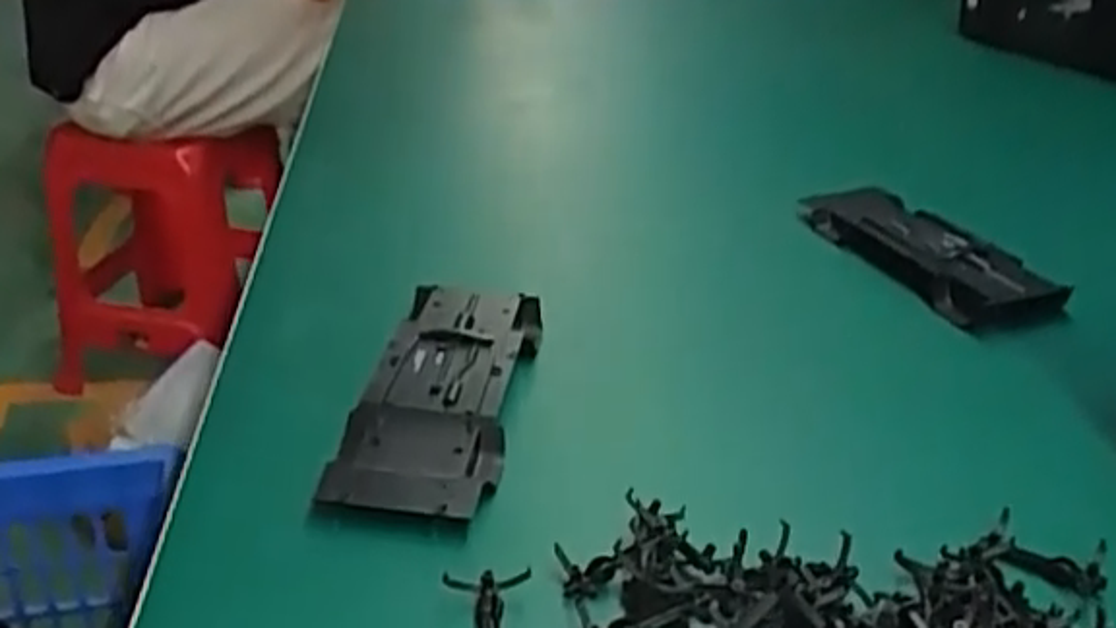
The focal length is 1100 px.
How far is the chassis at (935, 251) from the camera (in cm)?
73.3
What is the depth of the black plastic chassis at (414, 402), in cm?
55.5
